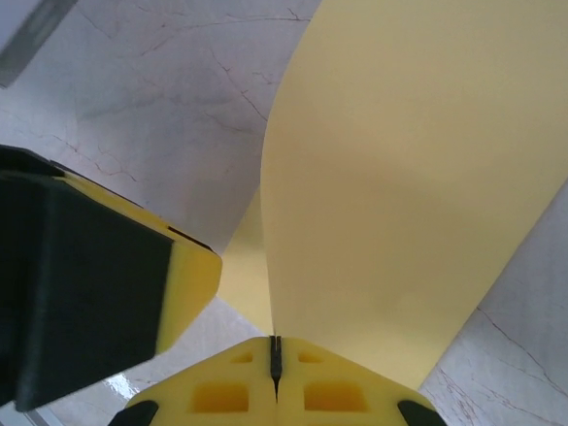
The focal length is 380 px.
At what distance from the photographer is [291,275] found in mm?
163

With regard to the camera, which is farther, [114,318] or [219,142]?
[219,142]

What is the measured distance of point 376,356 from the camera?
0.484 feet

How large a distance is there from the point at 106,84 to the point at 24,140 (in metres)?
0.08

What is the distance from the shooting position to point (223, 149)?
0.18 meters

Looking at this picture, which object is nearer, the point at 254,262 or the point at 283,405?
the point at 283,405

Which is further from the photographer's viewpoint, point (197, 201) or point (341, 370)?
point (197, 201)

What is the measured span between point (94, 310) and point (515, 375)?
0.14 meters

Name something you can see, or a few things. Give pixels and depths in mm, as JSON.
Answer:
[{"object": "sheet", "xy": [402, 176], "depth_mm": 146}]

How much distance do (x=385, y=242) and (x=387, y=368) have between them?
0.158ft

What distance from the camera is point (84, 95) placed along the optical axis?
0.22 meters

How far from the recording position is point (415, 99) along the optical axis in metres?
0.14

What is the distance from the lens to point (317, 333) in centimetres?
15.7

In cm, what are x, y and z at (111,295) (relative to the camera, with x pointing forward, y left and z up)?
(10.1, 4.7, -2.2)

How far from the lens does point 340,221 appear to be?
15.5cm

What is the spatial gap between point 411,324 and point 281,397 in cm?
9.3

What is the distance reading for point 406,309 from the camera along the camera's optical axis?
0.471 feet

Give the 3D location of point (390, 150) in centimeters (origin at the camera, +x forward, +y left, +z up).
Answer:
(14.8, -4.1, 2.4)
